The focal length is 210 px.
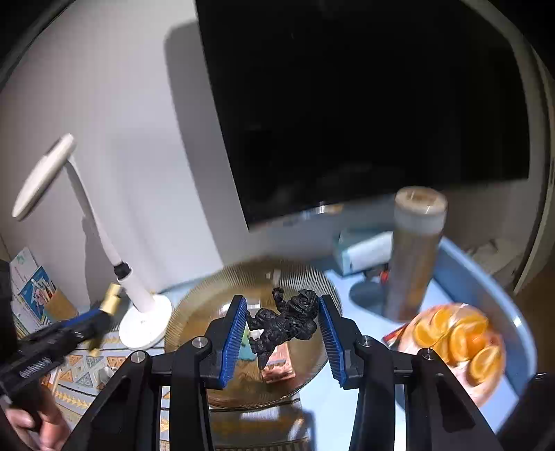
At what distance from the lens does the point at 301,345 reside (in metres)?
0.305

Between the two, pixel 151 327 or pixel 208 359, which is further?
pixel 151 327

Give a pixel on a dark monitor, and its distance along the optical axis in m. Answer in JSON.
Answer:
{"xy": [364, 104], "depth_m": 0.226}

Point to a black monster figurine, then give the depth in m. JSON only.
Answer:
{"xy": [284, 324], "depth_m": 0.120}

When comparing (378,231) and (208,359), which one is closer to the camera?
(208,359)

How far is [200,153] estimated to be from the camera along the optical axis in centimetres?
33.6

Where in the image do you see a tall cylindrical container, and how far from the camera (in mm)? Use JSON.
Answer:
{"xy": [412, 256], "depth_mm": 227}

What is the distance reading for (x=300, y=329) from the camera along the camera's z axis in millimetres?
118

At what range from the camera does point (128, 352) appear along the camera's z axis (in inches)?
12.90

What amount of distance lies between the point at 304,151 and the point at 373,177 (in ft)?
0.368

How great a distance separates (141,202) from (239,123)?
270 mm

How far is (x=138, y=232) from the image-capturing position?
15.43 inches

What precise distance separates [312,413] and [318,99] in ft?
1.311

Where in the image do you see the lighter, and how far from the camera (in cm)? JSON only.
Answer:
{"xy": [111, 300], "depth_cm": 15.2}

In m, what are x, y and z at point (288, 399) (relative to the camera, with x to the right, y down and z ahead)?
(0.011, 0.206, 0.234)

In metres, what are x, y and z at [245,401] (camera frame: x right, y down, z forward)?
(-0.043, 0.197, 0.215)

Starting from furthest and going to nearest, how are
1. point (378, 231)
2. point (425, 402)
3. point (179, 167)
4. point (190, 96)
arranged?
point (378, 231) → point (179, 167) → point (190, 96) → point (425, 402)

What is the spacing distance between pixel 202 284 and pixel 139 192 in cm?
22.5

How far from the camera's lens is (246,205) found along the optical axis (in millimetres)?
291

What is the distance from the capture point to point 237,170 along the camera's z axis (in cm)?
26.5

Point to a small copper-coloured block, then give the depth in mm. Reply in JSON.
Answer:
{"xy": [279, 364], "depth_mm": 255}

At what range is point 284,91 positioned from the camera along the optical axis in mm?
213
